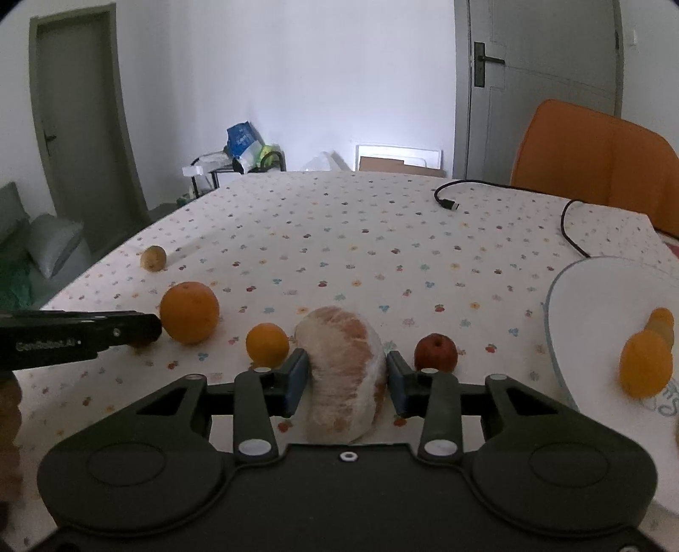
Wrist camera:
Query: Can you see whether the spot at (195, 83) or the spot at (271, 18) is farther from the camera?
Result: the spot at (195, 83)
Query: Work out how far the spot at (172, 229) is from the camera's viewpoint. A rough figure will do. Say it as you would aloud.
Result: thirty-six centimetres
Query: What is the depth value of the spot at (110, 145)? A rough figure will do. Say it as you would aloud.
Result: one hundred eighty-four centimetres
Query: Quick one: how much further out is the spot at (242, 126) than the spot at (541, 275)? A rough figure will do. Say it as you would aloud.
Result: one hundred forty-three centimetres
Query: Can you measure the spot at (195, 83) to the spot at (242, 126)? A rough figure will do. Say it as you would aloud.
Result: sixty-three centimetres
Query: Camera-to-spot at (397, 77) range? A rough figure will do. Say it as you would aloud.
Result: one hundred thirty-six centimetres
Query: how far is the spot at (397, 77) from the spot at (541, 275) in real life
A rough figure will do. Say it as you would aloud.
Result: one hundred fifty-three centimetres
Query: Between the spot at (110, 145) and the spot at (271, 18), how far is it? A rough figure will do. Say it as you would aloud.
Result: one hundred sixty-three centimetres
